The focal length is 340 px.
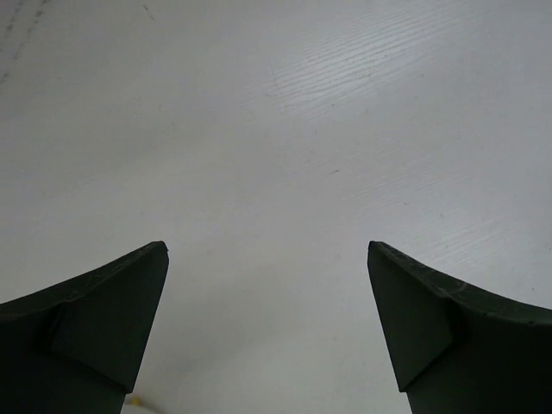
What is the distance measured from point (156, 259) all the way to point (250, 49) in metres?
0.25

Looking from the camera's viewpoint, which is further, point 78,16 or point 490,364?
point 78,16

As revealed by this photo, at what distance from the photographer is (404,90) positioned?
1.089ft

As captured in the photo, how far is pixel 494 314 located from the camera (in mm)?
67

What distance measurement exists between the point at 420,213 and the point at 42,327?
0.34m

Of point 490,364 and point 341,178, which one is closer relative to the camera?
point 490,364

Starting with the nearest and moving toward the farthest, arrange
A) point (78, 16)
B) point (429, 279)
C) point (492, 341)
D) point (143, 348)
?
point (492, 341) → point (429, 279) → point (143, 348) → point (78, 16)

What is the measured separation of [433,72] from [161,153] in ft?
0.92

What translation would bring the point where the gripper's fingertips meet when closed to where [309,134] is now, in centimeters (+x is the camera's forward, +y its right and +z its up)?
(18.3, 3.6, 9.3)

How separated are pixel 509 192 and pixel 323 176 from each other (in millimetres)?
200

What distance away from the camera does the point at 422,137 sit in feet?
1.11

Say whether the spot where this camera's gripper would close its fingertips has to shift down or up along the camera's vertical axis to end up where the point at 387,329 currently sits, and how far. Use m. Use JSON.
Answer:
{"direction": "down", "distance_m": 0.028}

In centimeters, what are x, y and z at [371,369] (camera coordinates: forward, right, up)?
(37.4, 10.3, -17.6)

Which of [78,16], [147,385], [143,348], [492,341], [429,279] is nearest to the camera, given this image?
[492,341]

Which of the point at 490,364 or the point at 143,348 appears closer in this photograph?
the point at 490,364

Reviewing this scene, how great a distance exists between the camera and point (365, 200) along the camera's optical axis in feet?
1.13

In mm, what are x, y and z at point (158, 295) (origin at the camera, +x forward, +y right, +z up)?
(142, -51, -35)

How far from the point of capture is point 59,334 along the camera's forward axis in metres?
0.08

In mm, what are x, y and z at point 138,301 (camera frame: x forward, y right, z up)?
(121, -51, -32)

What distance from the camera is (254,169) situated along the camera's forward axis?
1.099 feet

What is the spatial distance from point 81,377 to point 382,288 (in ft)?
0.34

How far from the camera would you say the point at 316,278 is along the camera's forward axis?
35.4 centimetres

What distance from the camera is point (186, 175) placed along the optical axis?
1.090ft

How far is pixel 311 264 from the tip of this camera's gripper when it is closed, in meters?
0.21

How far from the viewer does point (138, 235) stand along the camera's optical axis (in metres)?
0.34

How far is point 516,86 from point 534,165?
83 millimetres

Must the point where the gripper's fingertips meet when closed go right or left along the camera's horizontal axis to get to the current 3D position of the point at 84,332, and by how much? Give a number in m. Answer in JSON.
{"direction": "left", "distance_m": 0.045}
